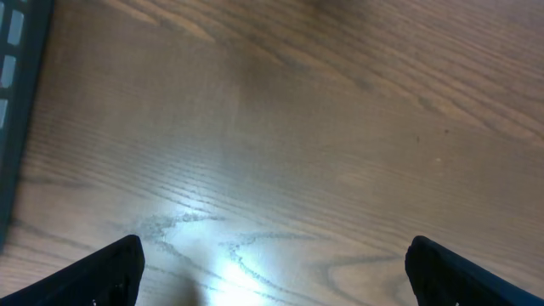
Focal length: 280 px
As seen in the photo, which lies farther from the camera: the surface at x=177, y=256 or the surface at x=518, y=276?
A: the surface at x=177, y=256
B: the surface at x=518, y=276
B
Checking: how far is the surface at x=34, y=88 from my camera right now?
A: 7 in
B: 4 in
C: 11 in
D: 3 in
C
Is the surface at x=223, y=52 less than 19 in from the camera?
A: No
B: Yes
B
